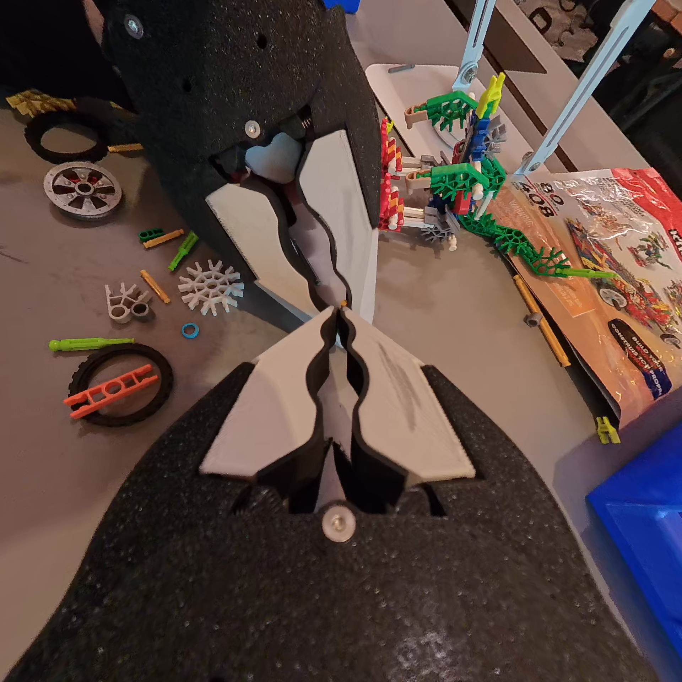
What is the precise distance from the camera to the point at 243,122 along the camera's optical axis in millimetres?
108

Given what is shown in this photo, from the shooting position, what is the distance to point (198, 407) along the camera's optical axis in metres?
0.08

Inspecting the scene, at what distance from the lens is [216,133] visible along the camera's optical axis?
109 millimetres

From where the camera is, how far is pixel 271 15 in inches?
3.67

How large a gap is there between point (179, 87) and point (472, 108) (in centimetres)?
18.4

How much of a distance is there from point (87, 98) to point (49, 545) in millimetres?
285

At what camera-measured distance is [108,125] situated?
20.7cm

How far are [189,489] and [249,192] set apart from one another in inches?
4.52

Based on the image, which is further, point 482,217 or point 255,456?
point 482,217

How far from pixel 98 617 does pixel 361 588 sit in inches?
1.49

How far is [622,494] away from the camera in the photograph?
0.579 feet

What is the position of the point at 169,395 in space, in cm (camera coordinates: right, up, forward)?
(-9.4, -2.9, 15.6)

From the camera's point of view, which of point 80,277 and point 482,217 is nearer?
point 80,277

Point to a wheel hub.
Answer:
(83, 189)

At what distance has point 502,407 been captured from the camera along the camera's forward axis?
0.21 metres

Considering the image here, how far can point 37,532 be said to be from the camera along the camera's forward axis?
0.415ft

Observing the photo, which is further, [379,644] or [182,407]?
[182,407]

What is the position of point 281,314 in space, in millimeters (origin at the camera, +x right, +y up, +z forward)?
(-40, 18, 192)
